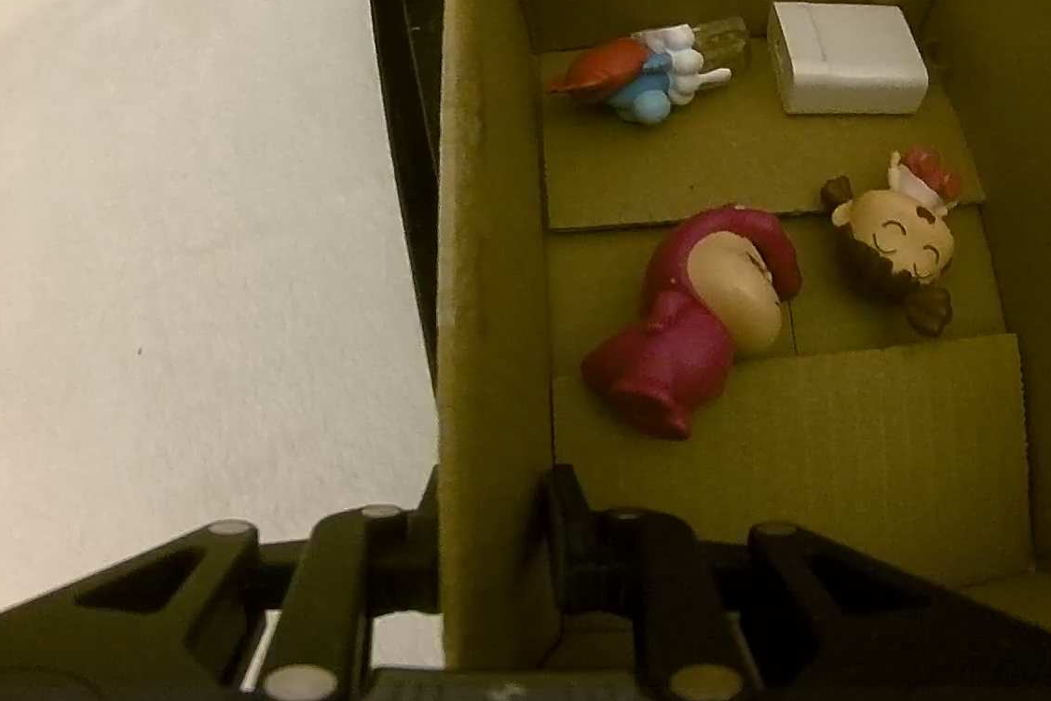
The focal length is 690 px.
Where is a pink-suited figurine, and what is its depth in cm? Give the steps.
Pixel: (717, 281)
Edges: (647, 271), (740, 355)
Size in pixels = √((740 − 647)² + (355 − 271)²) = 125 px
True size ≈ 3.1 cm
Depth = focal length × true size ÷ size in pixels = 690 × 3.1 ÷ 125 = 17.1 cm
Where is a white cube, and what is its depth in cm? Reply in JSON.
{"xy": [837, 54], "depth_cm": 17.8}
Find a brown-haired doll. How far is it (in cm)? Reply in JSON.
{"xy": [894, 236], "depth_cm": 16.2}
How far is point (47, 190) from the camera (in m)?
0.27
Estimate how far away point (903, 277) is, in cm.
16.0
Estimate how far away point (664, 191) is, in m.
0.19
